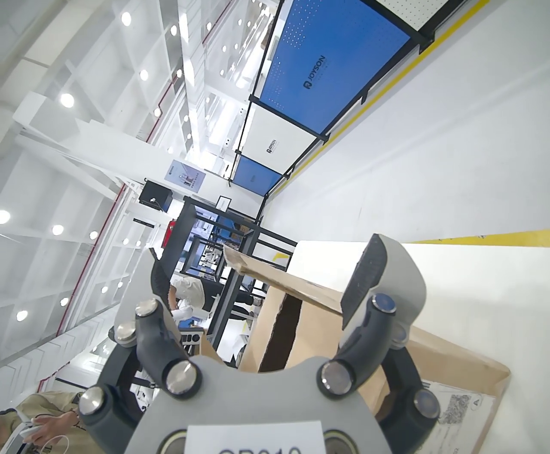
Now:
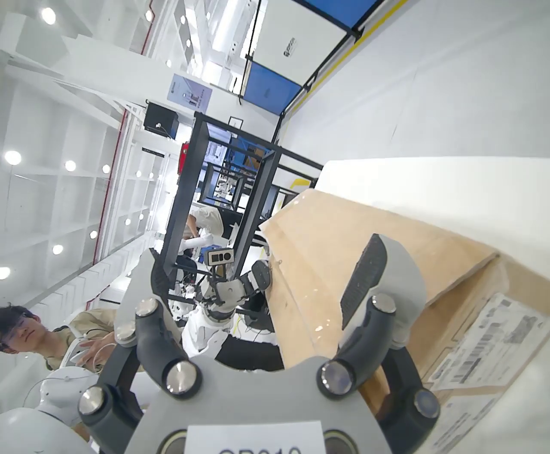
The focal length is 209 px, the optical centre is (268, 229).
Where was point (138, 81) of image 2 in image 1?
[139, 162]
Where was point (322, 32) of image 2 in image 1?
[297, 137]
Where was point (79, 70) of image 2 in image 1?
[87, 148]
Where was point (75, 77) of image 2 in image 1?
[82, 153]
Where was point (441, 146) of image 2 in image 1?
[401, 227]
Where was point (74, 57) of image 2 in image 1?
[85, 137]
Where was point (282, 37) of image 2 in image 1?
[265, 138]
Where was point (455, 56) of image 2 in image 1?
[403, 155]
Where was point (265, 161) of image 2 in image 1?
[247, 236]
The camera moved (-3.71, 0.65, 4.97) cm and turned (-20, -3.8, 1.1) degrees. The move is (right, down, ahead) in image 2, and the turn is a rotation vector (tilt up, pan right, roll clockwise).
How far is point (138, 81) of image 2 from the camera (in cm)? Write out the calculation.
Match in image 1: (139, 162)
Lens distortion: too large to triangulate
Estimated depth ≈ 300.5 cm
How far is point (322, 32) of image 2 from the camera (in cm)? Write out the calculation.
Match in image 1: (297, 137)
Lens distortion: too large to triangulate
Estimated depth ≈ 220.1 cm
